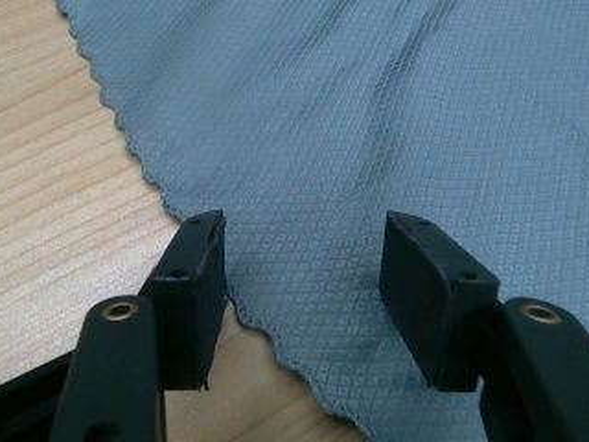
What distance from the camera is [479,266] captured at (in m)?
0.073

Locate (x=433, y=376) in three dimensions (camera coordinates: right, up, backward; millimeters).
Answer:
(25, -28, -73)

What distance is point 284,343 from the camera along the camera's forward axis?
101 millimetres

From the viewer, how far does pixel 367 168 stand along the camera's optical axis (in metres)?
0.128

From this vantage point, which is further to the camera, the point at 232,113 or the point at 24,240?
the point at 232,113

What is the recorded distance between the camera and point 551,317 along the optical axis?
0.214 feet

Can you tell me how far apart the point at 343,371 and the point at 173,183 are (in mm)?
73

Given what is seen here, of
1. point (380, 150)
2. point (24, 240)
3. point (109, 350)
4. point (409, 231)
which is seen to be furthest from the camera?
point (380, 150)

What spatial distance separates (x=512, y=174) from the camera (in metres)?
0.131

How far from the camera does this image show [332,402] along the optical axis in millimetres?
94

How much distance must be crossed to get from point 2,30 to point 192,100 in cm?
8.9

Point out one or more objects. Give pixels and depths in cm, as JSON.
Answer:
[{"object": "cloth", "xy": [389, 111], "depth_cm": 14.0}]

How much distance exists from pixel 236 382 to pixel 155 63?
11.6cm

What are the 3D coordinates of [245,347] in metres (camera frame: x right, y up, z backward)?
(-0.013, -0.032, -0.101)

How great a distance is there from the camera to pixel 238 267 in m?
0.098

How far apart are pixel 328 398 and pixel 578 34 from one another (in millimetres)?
169

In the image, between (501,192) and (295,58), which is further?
(295,58)

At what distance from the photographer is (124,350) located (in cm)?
5.4
